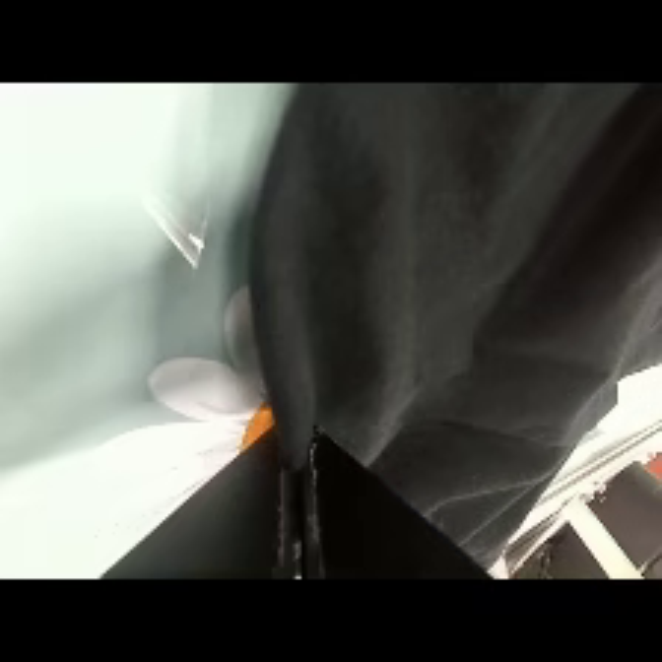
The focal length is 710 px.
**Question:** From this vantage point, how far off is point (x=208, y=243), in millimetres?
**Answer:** Around 123 mm.

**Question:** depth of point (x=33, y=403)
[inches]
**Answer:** Around 4.8 in.

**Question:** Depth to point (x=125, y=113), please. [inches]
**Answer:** Around 3.8 in.

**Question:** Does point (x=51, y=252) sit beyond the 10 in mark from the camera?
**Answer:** No.

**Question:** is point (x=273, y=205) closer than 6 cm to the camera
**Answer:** No.

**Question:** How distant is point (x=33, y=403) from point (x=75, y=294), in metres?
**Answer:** Around 0.024 m.

